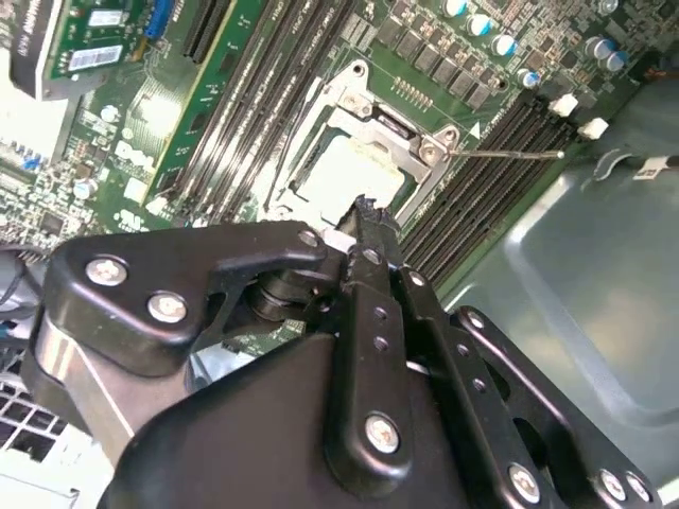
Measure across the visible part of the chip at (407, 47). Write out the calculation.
True size ≈ 1.1 cm
Edges: (401, 56), (416, 35)
Size in the image = √((416 − 401)² + (56 − 35)²) = 26 px
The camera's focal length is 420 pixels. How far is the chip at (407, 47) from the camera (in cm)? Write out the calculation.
Depth = focal length × true size / size in the image = 420 × 1.1 / 26 = 17.8 cm
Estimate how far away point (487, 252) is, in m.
0.246
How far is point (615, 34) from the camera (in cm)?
18.9
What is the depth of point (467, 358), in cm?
9.1
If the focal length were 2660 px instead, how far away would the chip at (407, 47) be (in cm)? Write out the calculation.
Depth = focal length × true size / size in the image = 2660 × 1.1 / 26 = 112.5 cm
